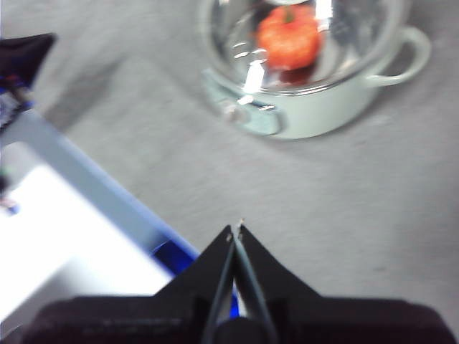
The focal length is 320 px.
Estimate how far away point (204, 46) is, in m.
0.387
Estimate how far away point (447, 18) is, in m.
0.474
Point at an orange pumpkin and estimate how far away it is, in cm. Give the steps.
Pixel: (287, 34)
Opposite edges: (258, 44), (317, 31)
Span in the image = √((317 − 258)² + (44 − 31)²) = 60 px
True span ≈ 7.5 cm
Depth = focal length × true span ÷ span in the image = 320 × 7.5 ÷ 60 = 40.0 cm
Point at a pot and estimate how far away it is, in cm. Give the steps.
Pixel: (308, 102)
Opposite edges: (207, 69), (421, 69)
Span in the image = 421 − 207 = 214 px
True span ≈ 22.9 cm
Depth = focal length × true span ÷ span in the image = 320 × 22.9 ÷ 214 = 34.2 cm
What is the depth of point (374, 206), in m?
0.414
